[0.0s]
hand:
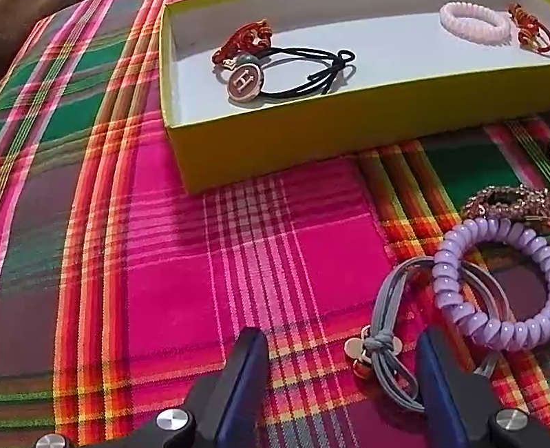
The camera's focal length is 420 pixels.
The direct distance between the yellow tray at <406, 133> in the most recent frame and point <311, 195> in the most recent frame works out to 5.2cm.
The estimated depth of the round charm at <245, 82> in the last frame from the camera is 20.7cm.
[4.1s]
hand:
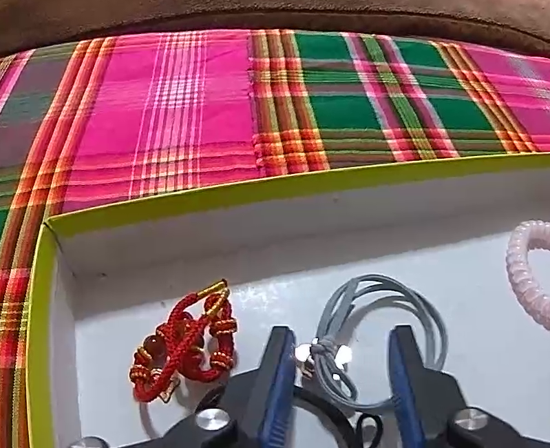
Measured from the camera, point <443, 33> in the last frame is 56.3cm away.
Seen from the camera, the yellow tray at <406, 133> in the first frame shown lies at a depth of 17.6cm.
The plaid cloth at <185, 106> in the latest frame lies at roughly 22.7cm from the camera.
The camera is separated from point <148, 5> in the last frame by 49.6cm.
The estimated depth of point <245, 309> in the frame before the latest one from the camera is 13.8cm.
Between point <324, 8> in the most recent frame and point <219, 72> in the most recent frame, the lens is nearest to point <219, 72> in the most recent frame.
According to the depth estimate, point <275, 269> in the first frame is 14.8cm from the camera.
